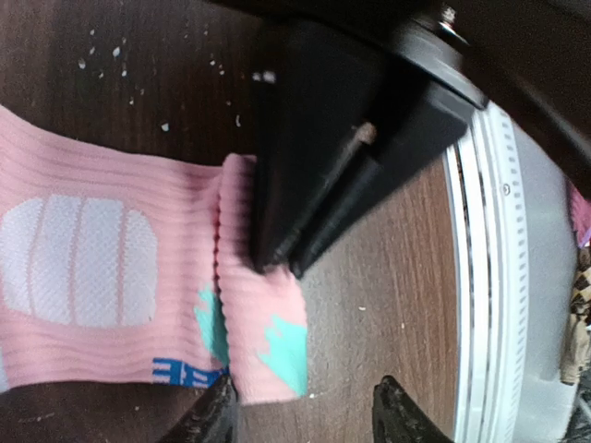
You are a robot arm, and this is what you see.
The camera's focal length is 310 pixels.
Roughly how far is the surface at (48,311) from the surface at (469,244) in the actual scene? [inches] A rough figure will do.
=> ~9 inches
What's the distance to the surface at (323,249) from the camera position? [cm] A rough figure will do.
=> ~10 centimeters
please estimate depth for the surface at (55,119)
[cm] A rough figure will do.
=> ~8 centimeters
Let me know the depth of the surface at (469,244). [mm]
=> ~199 millimeters
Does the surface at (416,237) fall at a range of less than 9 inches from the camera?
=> yes
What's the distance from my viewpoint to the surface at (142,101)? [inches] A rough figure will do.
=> ~4 inches
